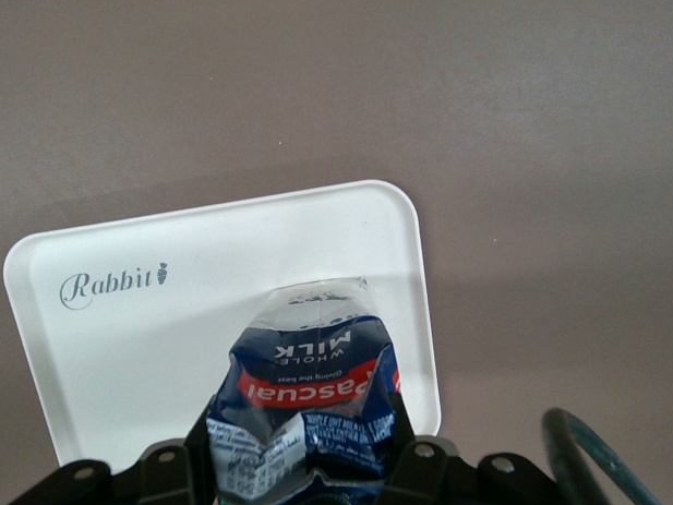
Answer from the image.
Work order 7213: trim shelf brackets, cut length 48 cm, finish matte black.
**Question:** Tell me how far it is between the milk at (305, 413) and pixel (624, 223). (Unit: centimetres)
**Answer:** 29.9 cm.

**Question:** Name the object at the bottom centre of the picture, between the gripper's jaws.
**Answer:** It is a package of Pascual whole milk.

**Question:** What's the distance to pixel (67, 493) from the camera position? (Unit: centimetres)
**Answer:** 9.6 cm.

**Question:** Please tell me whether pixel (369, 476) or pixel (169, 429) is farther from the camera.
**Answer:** Pixel (169, 429).

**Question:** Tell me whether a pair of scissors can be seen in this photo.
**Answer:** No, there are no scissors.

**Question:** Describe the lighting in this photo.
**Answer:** The lighting is soft and rather dim, with faint shadows on the surface.

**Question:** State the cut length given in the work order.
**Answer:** The cut length is 48 cm.

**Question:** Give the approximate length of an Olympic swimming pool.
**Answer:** An Olympic swimming pool is 50 metres long.

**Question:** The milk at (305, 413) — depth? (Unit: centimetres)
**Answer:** 13.0 cm.

